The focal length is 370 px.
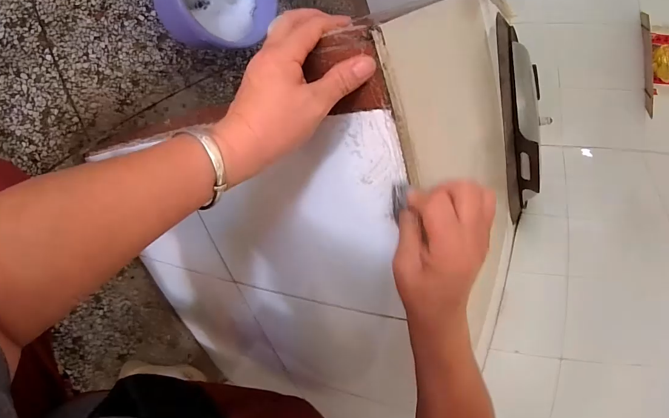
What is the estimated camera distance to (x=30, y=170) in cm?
51.5

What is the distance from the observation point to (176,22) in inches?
28.82

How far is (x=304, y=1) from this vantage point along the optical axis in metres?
1.248

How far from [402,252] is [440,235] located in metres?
0.041

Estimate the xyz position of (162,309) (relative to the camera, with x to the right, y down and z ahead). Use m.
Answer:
(-0.411, 0.241, 0.805)

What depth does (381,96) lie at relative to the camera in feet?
0.914

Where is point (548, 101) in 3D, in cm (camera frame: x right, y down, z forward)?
(98.6, -49.1, 145.5)

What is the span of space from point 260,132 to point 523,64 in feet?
3.305

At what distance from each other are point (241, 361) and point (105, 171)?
2.404 ft

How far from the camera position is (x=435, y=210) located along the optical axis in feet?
0.881

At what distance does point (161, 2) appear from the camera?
0.700 m

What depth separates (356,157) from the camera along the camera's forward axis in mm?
326

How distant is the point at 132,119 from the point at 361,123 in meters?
0.648

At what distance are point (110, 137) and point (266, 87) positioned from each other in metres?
0.614

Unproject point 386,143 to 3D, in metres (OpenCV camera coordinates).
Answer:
(0.043, -0.054, 0.301)

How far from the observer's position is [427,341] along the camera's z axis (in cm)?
30.0

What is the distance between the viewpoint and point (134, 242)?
19.4cm
